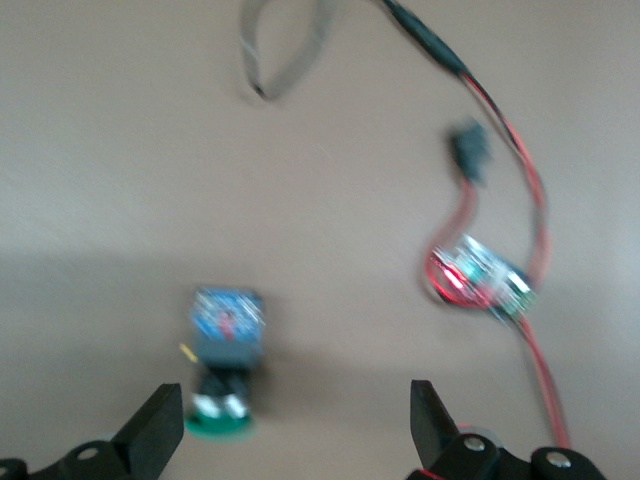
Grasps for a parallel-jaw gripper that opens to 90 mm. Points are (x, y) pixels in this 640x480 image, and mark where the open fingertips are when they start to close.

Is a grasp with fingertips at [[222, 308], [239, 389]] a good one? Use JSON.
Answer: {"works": false, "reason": "too_narrow"}

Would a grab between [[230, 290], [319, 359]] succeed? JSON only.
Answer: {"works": false, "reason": "finger_hits_object"}

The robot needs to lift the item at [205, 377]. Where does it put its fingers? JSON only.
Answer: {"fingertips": [[182, 354], [277, 357]]}

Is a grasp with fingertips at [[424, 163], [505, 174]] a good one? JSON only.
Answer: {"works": true}

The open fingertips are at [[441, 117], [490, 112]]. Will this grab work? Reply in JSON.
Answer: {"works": false, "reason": "slips"}

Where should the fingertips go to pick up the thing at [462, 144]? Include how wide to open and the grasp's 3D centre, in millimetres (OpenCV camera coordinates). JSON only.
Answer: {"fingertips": [[436, 155], [494, 155]], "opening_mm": 40, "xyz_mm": [93, -58, 252]}

